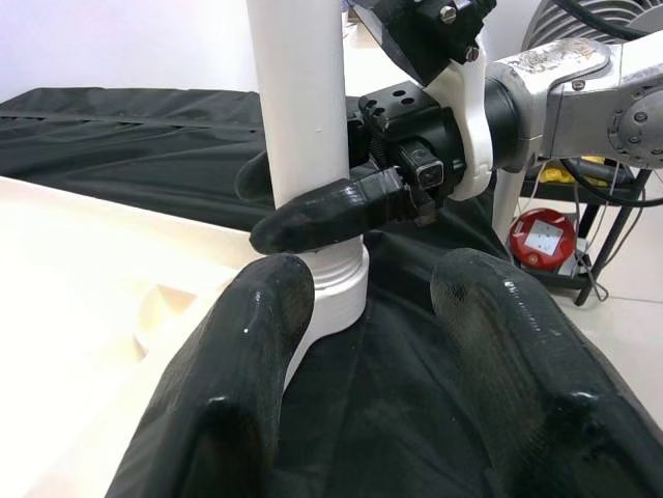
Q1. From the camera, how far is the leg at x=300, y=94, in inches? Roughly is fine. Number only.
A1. 7

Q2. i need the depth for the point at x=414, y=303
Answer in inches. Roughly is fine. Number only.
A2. 9

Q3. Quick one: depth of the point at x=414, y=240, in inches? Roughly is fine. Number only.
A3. 11

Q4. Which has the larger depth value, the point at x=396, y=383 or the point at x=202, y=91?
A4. point at x=202, y=91

